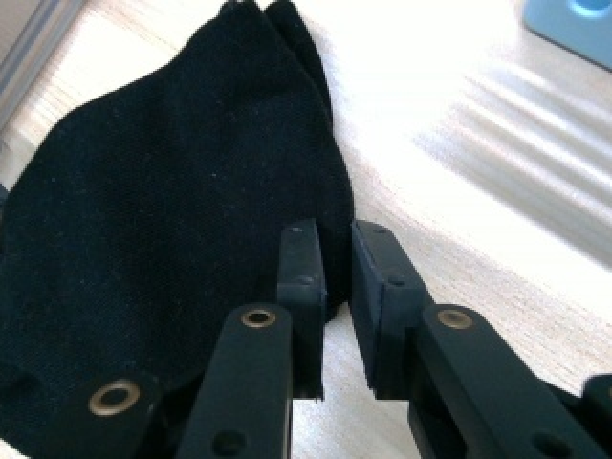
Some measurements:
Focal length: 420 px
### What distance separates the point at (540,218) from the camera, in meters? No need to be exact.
0.12m

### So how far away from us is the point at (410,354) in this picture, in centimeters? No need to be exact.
8cm

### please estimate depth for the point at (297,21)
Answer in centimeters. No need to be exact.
11cm

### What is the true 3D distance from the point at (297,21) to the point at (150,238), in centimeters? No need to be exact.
7cm

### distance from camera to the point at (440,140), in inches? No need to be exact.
5in

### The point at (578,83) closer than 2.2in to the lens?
no

